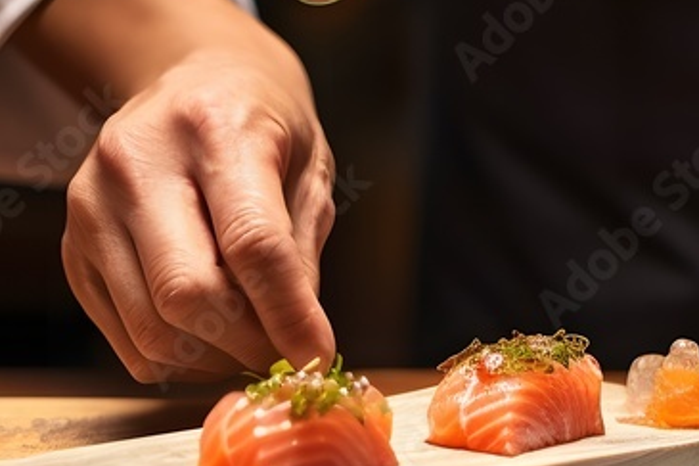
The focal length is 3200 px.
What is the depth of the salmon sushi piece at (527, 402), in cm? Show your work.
Edge pixels: (427, 411), (602, 411)
Physical size ~ 4.7 cm
Size in pixels = 602 - 427 = 175 px
Depth = focal length * physical size / size in pixels = 3200 * 4.7 / 175 = 85.9 cm
